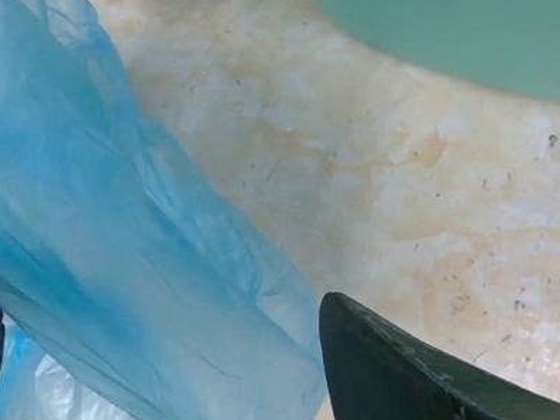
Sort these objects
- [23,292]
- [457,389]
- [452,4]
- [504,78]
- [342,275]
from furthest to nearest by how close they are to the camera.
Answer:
[342,275]
[504,78]
[452,4]
[23,292]
[457,389]

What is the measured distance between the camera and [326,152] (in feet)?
1.140

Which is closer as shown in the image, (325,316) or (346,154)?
(325,316)

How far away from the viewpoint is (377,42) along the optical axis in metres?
0.326

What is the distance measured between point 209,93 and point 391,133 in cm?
10.6

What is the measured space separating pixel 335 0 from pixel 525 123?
11.6 centimetres

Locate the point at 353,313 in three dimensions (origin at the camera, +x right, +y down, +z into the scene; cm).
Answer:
(1.5, 2.2, 13.2)

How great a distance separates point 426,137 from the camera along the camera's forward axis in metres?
0.340

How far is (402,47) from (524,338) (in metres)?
0.156

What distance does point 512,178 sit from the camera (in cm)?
33.1

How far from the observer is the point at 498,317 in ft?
1.069

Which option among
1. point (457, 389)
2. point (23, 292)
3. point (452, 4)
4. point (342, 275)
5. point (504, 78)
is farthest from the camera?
point (342, 275)

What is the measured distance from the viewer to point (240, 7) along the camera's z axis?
36.4 centimetres

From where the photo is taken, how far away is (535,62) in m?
0.279

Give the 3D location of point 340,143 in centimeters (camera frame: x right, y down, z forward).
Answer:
(3.2, -3.7, 34.7)

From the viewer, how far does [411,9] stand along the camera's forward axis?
265mm

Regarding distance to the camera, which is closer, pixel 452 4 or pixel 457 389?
pixel 457 389

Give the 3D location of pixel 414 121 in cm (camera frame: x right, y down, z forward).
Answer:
(6.9, -4.7, 34.1)

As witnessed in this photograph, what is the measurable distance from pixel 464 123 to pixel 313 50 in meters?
0.090

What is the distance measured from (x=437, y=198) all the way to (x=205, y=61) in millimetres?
153

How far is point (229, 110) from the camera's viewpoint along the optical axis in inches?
14.15

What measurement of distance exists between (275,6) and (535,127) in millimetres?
153

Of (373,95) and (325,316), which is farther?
(373,95)
